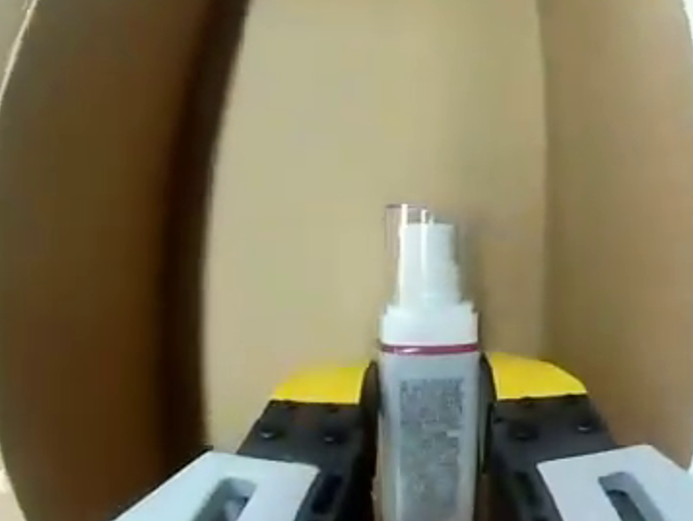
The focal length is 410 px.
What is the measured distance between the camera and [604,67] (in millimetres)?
87

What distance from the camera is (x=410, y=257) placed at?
11.2 centimetres

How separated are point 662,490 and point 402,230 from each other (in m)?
0.092

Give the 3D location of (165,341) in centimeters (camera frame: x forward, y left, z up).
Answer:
(15.4, 7.3, -3.5)

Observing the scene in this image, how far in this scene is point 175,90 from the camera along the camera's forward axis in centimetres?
14.1

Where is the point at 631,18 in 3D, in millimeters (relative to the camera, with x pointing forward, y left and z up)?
(69, -68, 56)

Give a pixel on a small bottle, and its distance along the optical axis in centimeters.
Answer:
(426, 450), 10.5 centimeters

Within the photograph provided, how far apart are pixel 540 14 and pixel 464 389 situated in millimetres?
147

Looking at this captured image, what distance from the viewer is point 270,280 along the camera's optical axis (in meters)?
0.150

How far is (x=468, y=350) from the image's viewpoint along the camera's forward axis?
0.106m

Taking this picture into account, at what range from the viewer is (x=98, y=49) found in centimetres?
9.5

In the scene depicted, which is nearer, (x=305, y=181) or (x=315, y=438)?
(x=315, y=438)

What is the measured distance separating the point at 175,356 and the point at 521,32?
19.4 cm

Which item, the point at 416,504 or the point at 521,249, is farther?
the point at 521,249

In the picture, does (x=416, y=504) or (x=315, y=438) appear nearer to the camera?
(x=315, y=438)

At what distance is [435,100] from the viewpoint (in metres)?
0.142

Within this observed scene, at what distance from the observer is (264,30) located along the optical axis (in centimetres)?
15.0

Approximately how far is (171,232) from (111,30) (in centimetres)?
7.9
